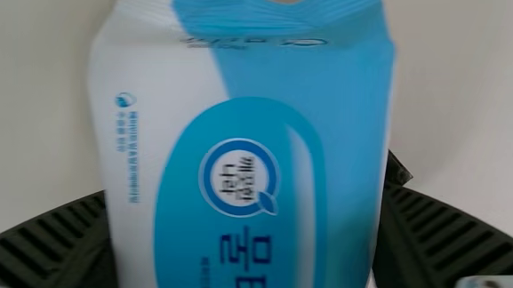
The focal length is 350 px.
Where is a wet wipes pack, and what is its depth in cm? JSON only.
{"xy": [240, 104], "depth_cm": 8.1}
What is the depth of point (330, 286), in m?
0.09
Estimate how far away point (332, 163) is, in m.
0.09
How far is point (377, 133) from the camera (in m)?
0.09
